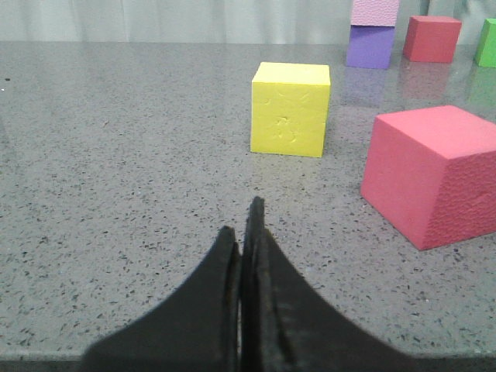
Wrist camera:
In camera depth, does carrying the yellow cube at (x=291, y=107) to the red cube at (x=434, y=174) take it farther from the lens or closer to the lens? closer
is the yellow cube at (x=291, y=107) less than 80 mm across yes
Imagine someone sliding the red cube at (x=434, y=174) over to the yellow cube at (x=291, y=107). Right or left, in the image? left
